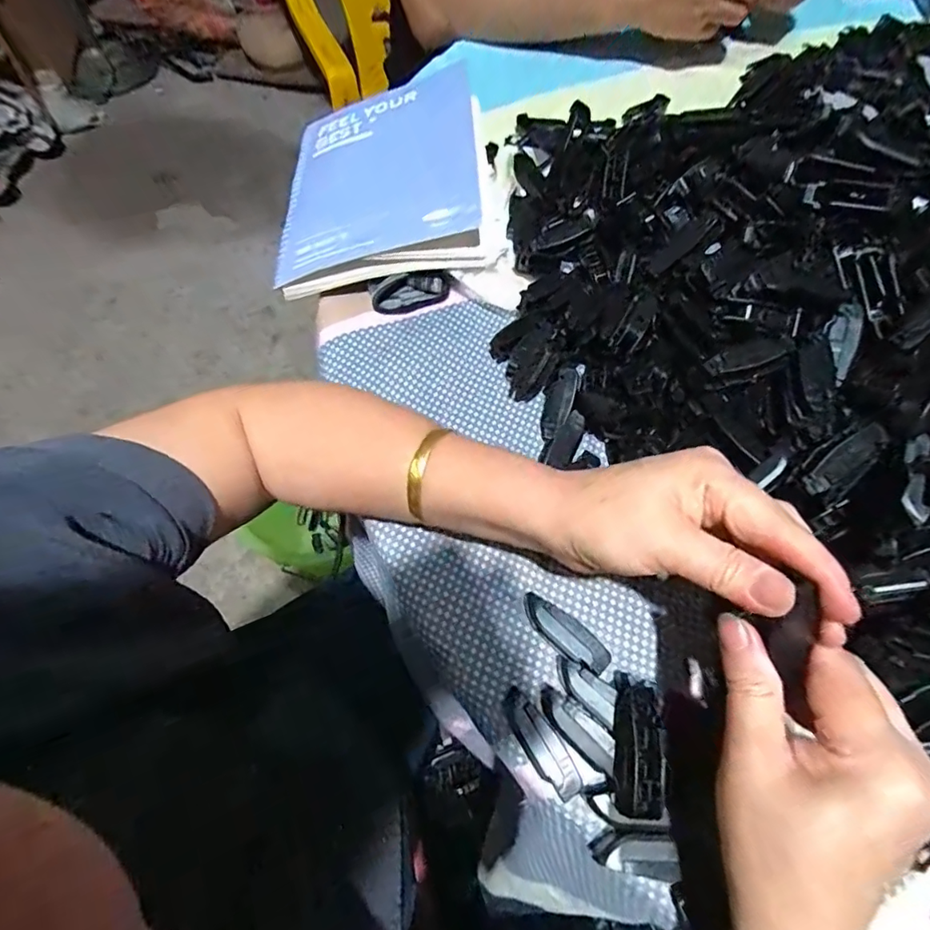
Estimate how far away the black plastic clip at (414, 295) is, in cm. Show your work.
Opposite edges: (370, 300), (451, 284)
True span ≈ 6.3 cm
Apparent span = √((451 - 370)² + (300 - 284)²) = 83 px
Focal length ≈ 520 px
Distance = focal length × true span / apparent span = 520 × 6.3 / 83 = 39.5 cm
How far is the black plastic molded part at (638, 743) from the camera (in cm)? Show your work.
Opposite edges: (640, 682), (637, 820)
True span ≈ 6.8 cm
Apparent span = √((640 - 637)² + (820 - 682)²) = 138 px
Distance = focal length × true span / apparent span = 520 × 6.8 / 138 = 25.6 cm
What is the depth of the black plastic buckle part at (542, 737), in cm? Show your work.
Opposite edges: (508, 691), (575, 795)
True span ≈ 6.2 cm
Apparent span = √((575 - 508)² + (795 - 691)²) = 124 px
Distance = focal length × true span / apparent span = 520 × 6.2 / 124 = 26.0 cm
